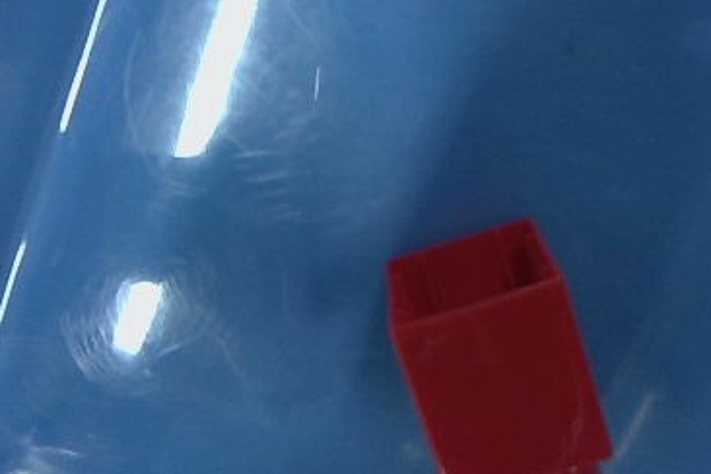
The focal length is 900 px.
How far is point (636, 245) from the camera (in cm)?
18.4
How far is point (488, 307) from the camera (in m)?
0.153
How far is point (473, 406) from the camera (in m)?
0.158
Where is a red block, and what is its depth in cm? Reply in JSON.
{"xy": [484, 327], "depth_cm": 15.4}
